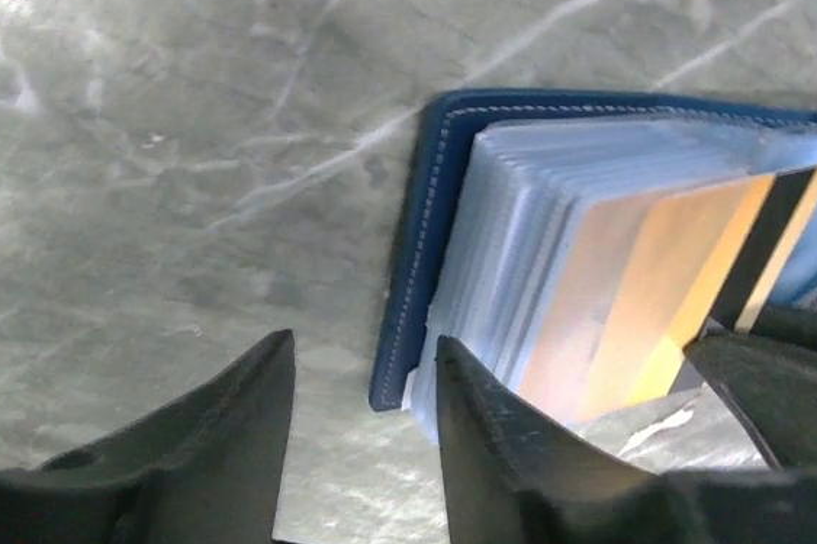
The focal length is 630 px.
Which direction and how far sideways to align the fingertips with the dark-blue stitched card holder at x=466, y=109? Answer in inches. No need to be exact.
right by 1 inch
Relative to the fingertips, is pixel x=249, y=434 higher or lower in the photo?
lower
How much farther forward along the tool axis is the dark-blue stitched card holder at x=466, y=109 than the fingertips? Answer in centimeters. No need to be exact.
3 centimeters
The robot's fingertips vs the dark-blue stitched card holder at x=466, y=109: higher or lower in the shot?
lower
